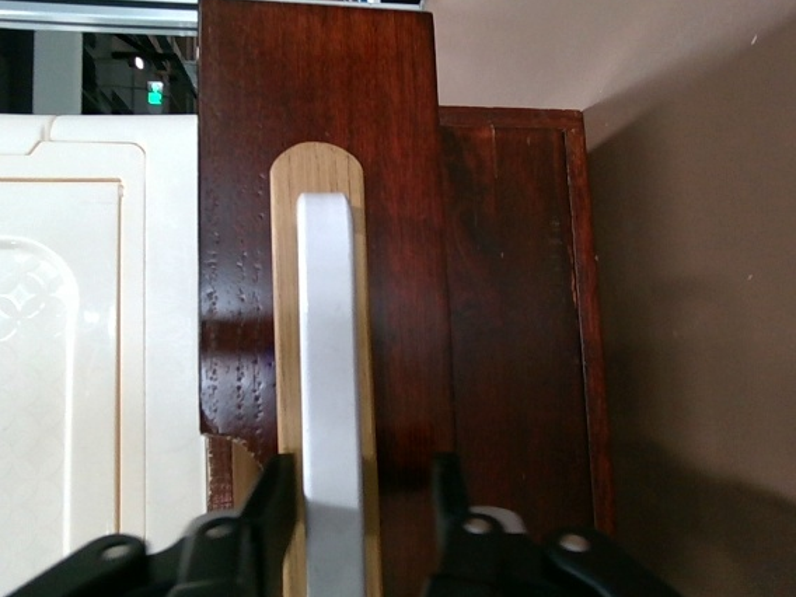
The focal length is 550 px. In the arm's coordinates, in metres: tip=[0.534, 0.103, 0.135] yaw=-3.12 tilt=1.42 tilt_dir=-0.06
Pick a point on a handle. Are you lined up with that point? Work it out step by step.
Handle: at (330, 330)
Going straight down, the gripper lands at: (774, 421)
Gap right in the picture ≈ 0.015 m, ignoring height (the point only appears left of the landing spot because of the viewpoint)
Gap up in the picture ≈ 0.041 m
Picture right, in the arm's axes = (cos(yaw), sin(yaw)) = (cos(-3.12), sin(-3.12)) = (-1.000, -0.022)
Picture up, in the arm's axes = (-sin(yaw), cos(yaw)) = (0.022, -1.000)
Move = gap right · picture right + gap up · picture up = 0.015 · (-1.000, -0.022) + 0.041 · (0.022, -1.000) = (-0.014, -0.041) m
Target = tip + move = (0.534, 0.103) + (-0.014, -0.041) = (0.520, 0.062) m
Distance to move = √((-0.014)² + (-0.041)²) = 0.043 m
Lined up (within 0.02 m)? 0.043 ≥ 0.02, so no
